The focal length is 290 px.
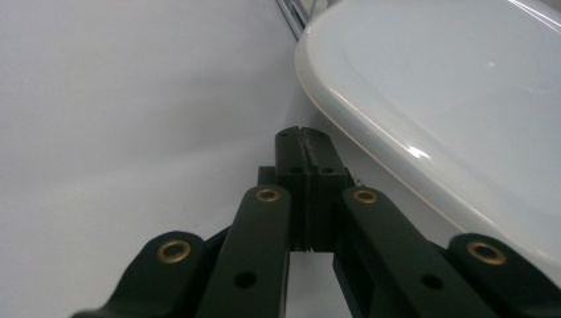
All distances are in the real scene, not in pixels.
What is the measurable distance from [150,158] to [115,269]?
4.7 cm

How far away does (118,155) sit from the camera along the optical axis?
12.7 cm

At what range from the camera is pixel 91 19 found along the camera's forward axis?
159 mm

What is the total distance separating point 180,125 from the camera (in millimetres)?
140

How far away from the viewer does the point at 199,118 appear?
144mm

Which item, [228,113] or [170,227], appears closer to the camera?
[170,227]

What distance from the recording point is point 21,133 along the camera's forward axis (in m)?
0.124

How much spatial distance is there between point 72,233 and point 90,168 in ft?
0.091

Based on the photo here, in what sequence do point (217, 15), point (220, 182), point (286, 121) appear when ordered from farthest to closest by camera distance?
point (217, 15) > point (286, 121) > point (220, 182)

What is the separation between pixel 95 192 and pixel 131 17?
0.107 meters

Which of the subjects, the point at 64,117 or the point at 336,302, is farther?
the point at 64,117

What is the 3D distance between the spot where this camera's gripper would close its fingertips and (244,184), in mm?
35

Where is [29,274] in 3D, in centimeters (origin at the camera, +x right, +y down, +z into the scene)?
(-8.9, 4.1, 10.2)

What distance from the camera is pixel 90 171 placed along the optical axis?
122mm

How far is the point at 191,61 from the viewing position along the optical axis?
0.159m

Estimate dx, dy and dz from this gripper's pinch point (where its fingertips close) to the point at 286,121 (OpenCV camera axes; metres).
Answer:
(-0.007, -0.022, 0.041)

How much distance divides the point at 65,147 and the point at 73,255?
0.048 meters

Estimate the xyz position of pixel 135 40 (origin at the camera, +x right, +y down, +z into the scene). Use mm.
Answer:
(-80, -66, 158)

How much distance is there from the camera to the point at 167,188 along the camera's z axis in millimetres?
124

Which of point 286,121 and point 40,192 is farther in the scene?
point 286,121

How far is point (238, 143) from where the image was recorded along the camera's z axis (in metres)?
0.141

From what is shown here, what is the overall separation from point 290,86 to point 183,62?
0.199ft

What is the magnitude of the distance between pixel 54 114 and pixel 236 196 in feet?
0.300

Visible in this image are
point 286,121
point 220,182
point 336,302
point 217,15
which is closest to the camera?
point 336,302

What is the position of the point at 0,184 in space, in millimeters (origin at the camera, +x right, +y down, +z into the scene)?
(-111, 10, 114)

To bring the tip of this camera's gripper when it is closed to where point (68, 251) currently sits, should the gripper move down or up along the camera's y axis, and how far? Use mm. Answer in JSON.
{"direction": "down", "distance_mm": 33}
